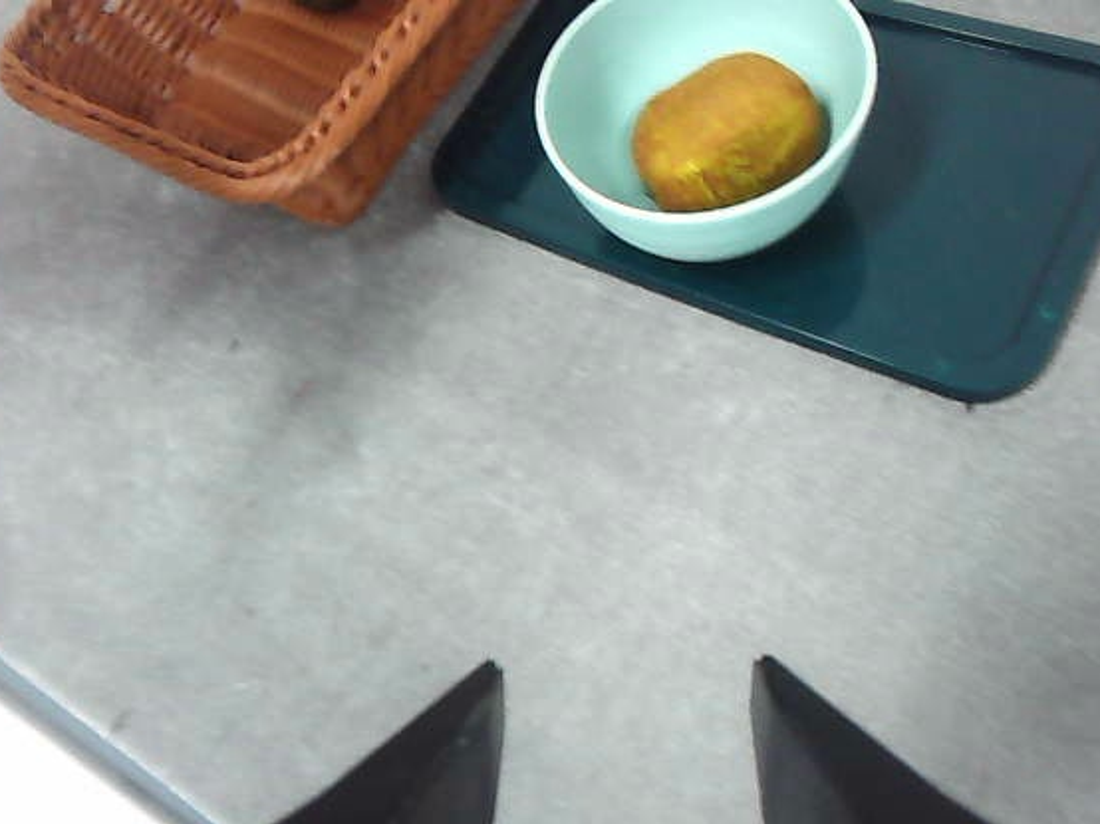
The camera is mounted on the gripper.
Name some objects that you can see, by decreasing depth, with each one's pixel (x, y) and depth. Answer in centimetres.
brown wicker basket: [298, 110], 43.0 cm
mint green bowl: [598, 74], 35.3 cm
brown potato: [739, 128], 32.3 cm

